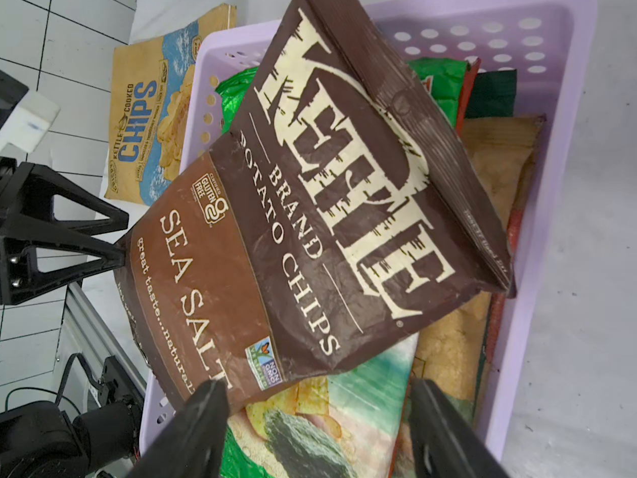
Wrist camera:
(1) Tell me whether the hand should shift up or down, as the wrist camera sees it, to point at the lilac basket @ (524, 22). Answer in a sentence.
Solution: In the camera picture, the vertical way to aim at the lilac basket @ (524, 22) is up.
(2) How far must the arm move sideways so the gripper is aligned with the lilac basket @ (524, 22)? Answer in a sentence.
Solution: The horizontal offset in the image from the tool tip to the lilac basket @ (524, 22) is 9.1 centimetres to the right.
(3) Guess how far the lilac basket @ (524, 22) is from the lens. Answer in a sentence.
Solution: The lilac basket @ (524, 22) lies at roughly 15.2 centimetres from the camera.
